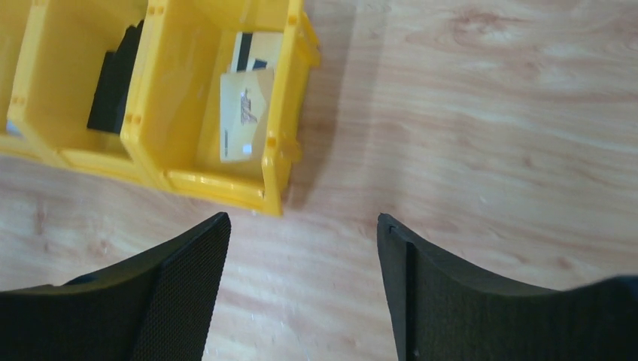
depth at the surface at (38, 106): 28.6 centimetres
excess range of the surface at (240, 77) relative to the surface at (496, 223): 4.5 centimetres
estimated depth of the surface at (185, 156): 30.4 centimetres
the surface at (35, 97) depth (from camera): 28.2 centimetres
Distance (the surface at (35, 97), the surface at (38, 106)): 0.8 centimetres
the surface at (173, 318) camera distance: 9.0 centimetres
